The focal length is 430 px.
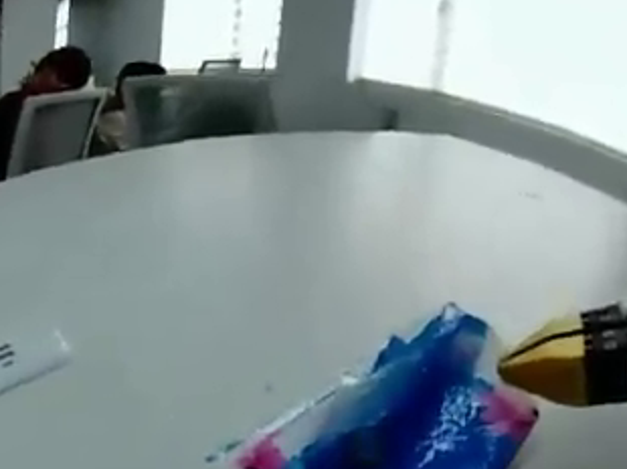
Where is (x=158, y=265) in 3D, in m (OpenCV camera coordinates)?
(-0.128, 0.022, 0.343)

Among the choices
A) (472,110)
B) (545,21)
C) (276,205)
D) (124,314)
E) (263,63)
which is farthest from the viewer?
(263,63)

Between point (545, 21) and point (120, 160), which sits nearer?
point (120, 160)

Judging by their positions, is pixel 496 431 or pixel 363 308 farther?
pixel 363 308

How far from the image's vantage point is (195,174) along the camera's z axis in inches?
24.11

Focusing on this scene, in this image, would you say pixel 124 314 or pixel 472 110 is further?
pixel 472 110

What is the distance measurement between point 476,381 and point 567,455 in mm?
80

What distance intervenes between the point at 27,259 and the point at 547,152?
2026 millimetres

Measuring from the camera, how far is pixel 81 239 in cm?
39.2

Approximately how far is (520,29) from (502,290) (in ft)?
6.604

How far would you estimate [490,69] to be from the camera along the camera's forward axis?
1.989 metres

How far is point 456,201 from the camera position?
1.970 ft

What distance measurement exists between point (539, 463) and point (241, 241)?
0.304 m

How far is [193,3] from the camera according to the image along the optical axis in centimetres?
364.4

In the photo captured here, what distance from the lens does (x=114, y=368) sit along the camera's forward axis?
222mm

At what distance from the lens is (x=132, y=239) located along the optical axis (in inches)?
15.42

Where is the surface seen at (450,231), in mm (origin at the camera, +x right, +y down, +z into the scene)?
(154, -8, 474)

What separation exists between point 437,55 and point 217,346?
93.30 inches

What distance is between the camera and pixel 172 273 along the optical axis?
0.331 meters

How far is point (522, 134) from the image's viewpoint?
1.882 metres

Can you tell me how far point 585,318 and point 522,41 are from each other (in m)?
2.136

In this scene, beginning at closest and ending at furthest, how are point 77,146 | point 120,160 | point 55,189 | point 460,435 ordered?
1. point 460,435
2. point 55,189
3. point 120,160
4. point 77,146

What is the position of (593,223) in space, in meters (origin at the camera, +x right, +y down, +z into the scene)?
(0.503, -0.050, 0.667)
